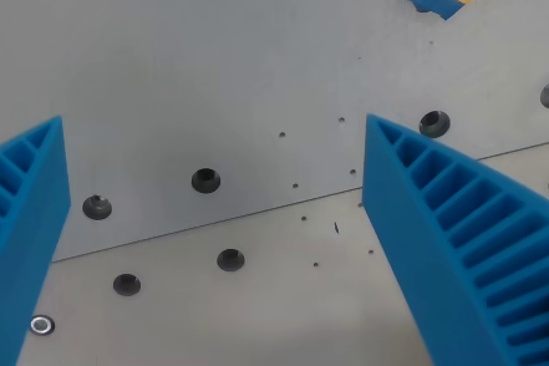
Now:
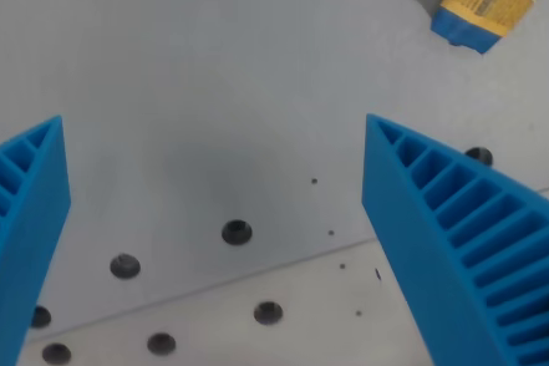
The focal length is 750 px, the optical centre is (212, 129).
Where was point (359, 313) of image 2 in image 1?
[316, 264]
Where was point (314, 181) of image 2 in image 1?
[282, 134]
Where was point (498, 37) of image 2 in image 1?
[461, 4]
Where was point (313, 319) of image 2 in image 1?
[273, 269]
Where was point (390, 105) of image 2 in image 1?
[357, 66]
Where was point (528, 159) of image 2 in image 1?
[483, 126]
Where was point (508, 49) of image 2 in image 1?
[470, 17]
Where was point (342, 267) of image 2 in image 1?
[304, 219]
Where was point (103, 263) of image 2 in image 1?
[77, 203]
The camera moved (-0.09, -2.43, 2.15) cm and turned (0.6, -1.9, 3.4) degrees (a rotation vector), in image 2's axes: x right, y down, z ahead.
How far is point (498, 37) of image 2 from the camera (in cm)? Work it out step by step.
In image 1: (461, 4)
Lens distortion: small
Without the rotation = (461, 4) rotated by (-0.6, 1.9, -3.4) degrees = (481, -5)
Parallax in y = -5 − 37 = -42 px
Pixels from centre = -5 − 129 = -134 px
Depth = (focal length × move down − pixels from centre × move ahead) ÷ parallax = (750 × (-2.43) − (-134) × 2.15) ÷ (-42) = (-1822.5 − (-288.1)) ÷ (-42) = -1534.4 ÷ (-42) = 36.5 cm
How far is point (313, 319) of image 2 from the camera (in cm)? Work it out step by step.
In image 1: (273, 269)
Lens distortion: small
Without the rotation = (273, 269) rotated by (-0.6, 1.9, -3.4) degrees = (307, 273)
Parallax in y = 273 − 319 = -46 px
Pixels from centre = 273 − 129 = 144 px
Depth = (focal length × move down − pixels from centre × move ahead) ÷ parallax = (750 × (-2.43) − 144 × 2.15) ÷ (-46) = (-1822.5 − 309.6) ÷ (-46) = -2132.1 ÷ (-46) = 46.4 cm
